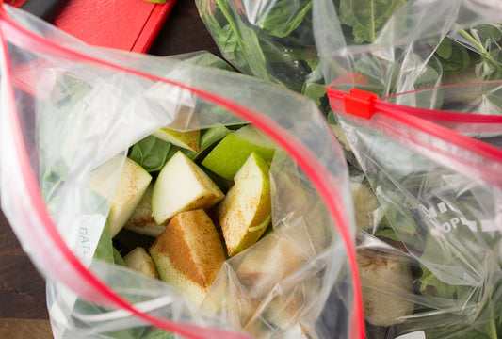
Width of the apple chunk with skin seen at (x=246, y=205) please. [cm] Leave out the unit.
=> 2.5
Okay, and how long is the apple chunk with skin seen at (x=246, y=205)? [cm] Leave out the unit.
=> 5.1
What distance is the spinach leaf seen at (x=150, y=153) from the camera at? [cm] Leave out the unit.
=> 40.1
